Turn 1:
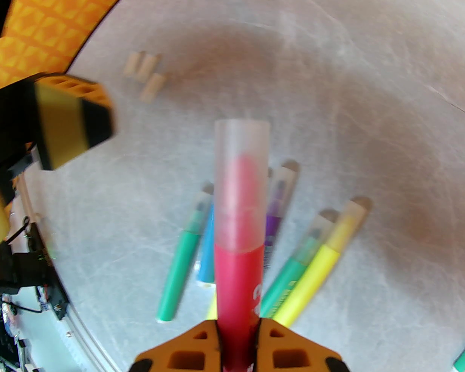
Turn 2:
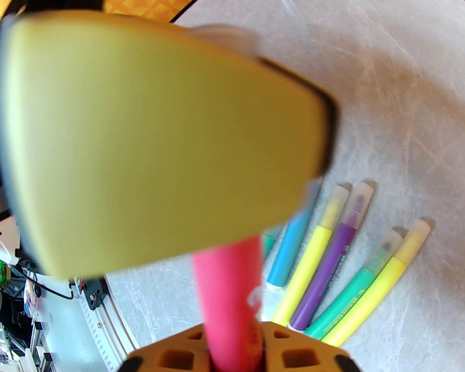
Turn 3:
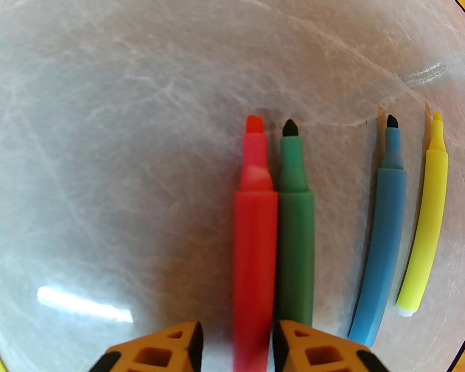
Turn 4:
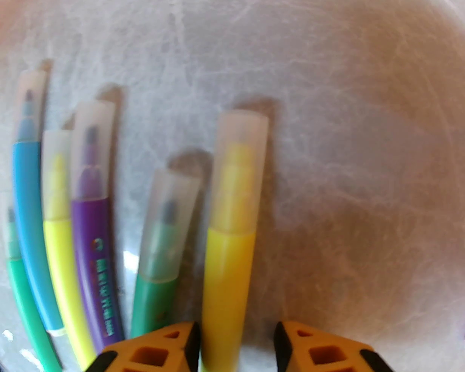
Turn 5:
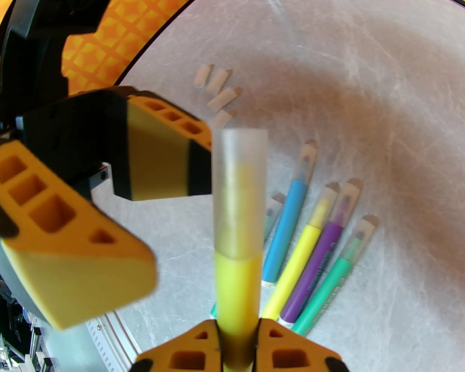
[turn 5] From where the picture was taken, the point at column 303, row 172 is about 9 inches away.
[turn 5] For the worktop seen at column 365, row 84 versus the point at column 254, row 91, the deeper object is the point at column 254, row 91.
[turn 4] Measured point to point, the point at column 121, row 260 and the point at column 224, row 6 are 4 inches apart.
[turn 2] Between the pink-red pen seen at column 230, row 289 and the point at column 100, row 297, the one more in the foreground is the pink-red pen seen at column 230, row 289.
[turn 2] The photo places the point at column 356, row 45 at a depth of 9 inches.
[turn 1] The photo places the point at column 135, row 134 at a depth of 11 inches.
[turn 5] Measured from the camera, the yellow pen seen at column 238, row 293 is 3 inches away.
